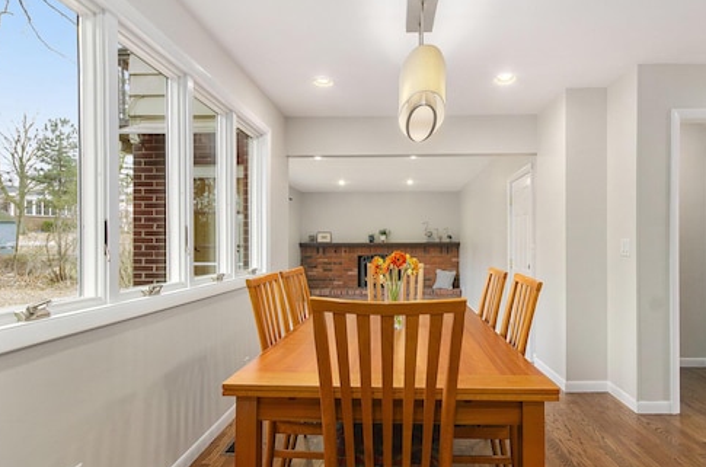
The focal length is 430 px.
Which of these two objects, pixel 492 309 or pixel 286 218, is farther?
pixel 286 218

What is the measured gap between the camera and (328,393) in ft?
3.98

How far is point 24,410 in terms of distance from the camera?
1.29 m

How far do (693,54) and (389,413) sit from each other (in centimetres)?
295

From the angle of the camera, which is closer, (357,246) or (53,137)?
(53,137)

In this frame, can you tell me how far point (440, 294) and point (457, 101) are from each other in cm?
525

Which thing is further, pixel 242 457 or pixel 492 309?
pixel 492 309

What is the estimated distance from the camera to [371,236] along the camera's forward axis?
901cm

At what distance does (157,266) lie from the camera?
220cm

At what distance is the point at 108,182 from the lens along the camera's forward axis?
1.68 meters

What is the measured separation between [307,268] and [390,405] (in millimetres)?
7970

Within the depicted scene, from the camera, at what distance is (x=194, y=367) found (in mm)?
2303

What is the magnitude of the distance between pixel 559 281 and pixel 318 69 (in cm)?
244

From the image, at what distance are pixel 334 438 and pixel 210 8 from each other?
2076mm

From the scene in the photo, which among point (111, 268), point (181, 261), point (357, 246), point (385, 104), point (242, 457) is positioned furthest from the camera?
point (357, 246)

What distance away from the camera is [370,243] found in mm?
8826

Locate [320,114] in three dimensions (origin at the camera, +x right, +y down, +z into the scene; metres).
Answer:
(-0.28, -1.09, 3.96)

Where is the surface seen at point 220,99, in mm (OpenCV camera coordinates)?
(-799, -818, 2699)

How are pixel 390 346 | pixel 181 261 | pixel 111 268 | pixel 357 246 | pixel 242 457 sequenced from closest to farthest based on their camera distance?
pixel 390 346 < pixel 242 457 < pixel 111 268 < pixel 181 261 < pixel 357 246

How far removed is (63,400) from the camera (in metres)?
1.43

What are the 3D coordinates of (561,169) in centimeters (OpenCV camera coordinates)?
(165, -50, 327)

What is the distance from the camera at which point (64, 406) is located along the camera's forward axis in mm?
1437

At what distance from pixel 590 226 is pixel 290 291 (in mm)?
2331
